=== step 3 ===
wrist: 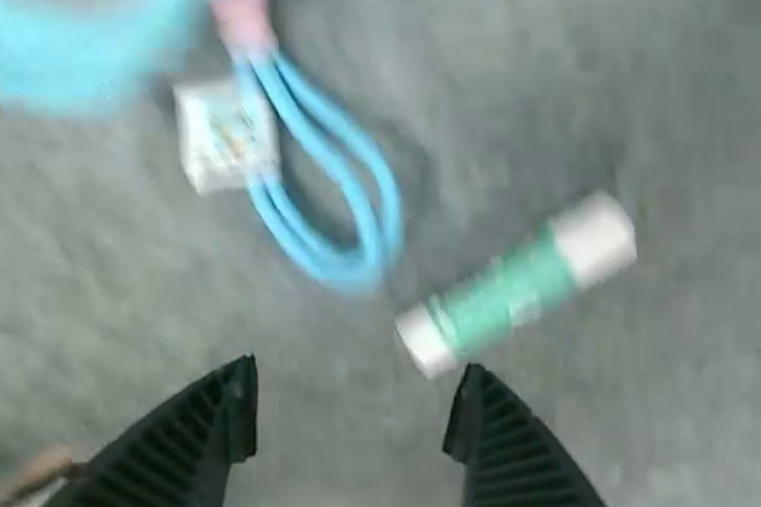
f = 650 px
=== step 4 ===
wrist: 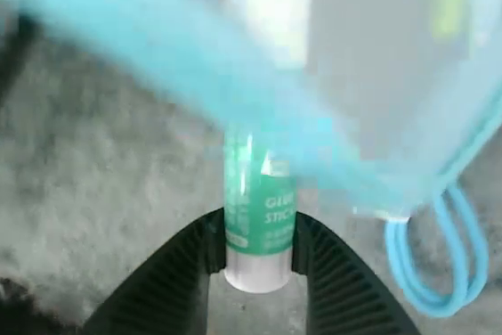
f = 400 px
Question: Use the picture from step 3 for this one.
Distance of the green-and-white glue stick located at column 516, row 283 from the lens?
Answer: 232 mm

